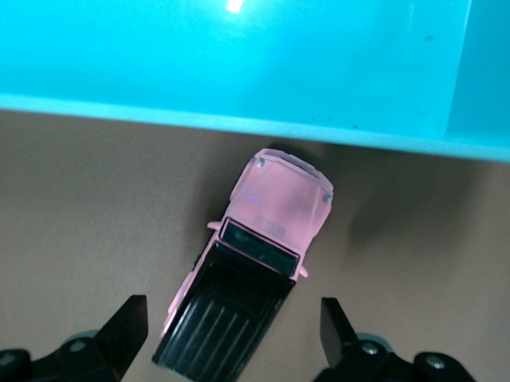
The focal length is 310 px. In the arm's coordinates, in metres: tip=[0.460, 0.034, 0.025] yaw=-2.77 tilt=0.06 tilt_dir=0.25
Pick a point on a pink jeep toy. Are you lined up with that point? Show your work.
Pink jeep toy: pixel (227, 302)
Where the gripper would land: (236, 304)
Offset right in the image: about -0.002 m
Offset up in the image: about 0.008 m
Image right, in the arm's axes = (cos(yaw), sin(yaw)) = (cos(-2.77), sin(-2.77)) = (-0.932, -0.363)
Image up, in the arm's axes = (-sin(yaw), cos(yaw)) = (0.363, -0.932)
Move = offset right * image right + offset up * image up = -0.002 * (-0.932, -0.363) + 0.008 * (0.363, -0.932) = (0.005, -0.007) m
New position = tip + move = (0.460, 0.034) + (0.005, -0.007) = (0.465, 0.027) m
Distance to move = sqrt(0.005^2 + (-0.007)^2) = 0.009 m
Lined up (within 0.02 m)? 0.009 < 0.02, so yes
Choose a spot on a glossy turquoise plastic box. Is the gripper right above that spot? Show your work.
Glossy turquoise plastic box: pixel (399, 75)
Where the gripper would land: (236, 304)
Offset right in the image: about 0.092 m
Offset up in the image: about 0.123 m
Image right, in the arm's axes = (cos(yaw), sin(yaw)) = (cos(-2.77), sin(-2.77)) = (-0.932, -0.363)
Image up, in the arm's axes = (-sin(yaw), cos(yaw)) = (0.363, -0.932)
Move = offset right * image right + offset up * image up = 0.092 * (-0.932, -0.363) + 0.123 * (0.363, -0.932) = (-0.041, -0.148) m
New position = tip + move = (0.460, 0.034) + (-0.041, -0.148) = (0.419, -0.114) m
Distance to move = sqrt((-0.041)^2 + (-0.148)^2) = 0.154 m
Lined up (within 0.02 m)? 0.154 >= 0.02, so no
